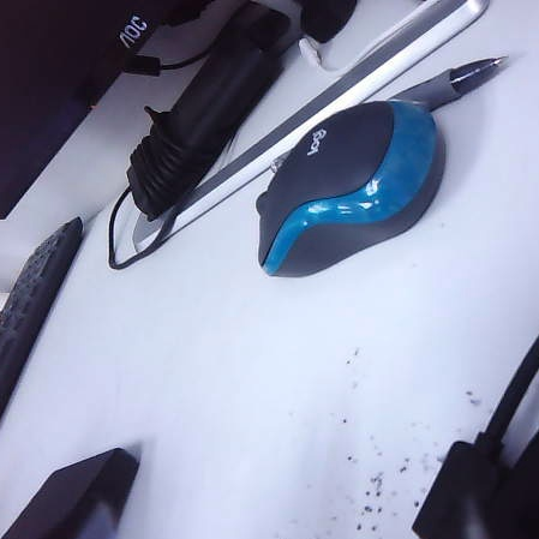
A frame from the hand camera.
Wedging a spacer between the blue-black mouse near column 355, row 179 and the pen near column 457, row 79, should it be placed just left or right of the blue-black mouse near column 355, row 179 in the image?
=> right
Which way would a fan aimed from the blue-black mouse near column 355, row 179 at the pen near column 457, row 79 push the air, right or left as seen by the camera?
=> right
